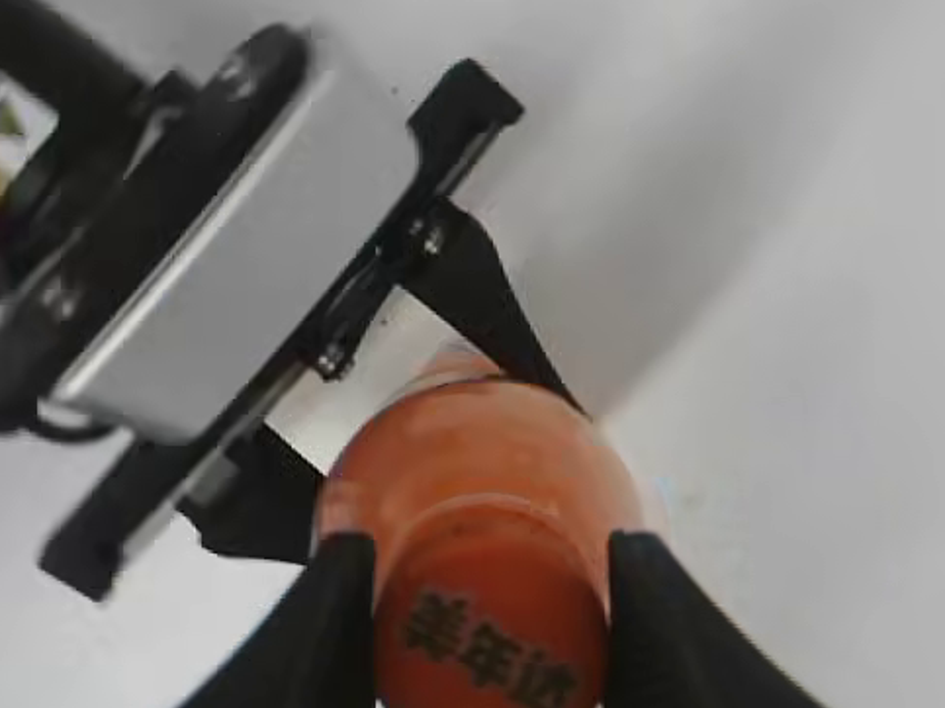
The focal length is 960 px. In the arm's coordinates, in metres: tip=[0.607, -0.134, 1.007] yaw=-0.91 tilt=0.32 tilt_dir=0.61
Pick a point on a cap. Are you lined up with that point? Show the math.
Cap: pixel (488, 650)
Where the gripper would land: (494, 611)
Offset right in the picture ≈ -0.001 m
Offset up in the picture ≈ -0.002 m
Picture right, in the arm's axes = (cos(yaw), sin(yaw)) = (cos(-0.91), sin(-0.91)) = (0.614, -0.790)
Picture up, in the arm's axes = (-sin(yaw), cos(yaw)) = (0.790, 0.614)
Move = offset right * picture right + offset up * picture up = -0.001 * (0.614, -0.790) + (-0.002) * (0.790, 0.614) = (-0.002, 0.000) m
Target = tip + move = (0.607, -0.134) + (-0.002, 0.000) = (0.605, -0.134) m
Distance to move = sqrt((-0.002)^2 + 0.000^2) = 0.002 m
Lined up (within 0.02 m)? 0.002 < 0.02, so yes
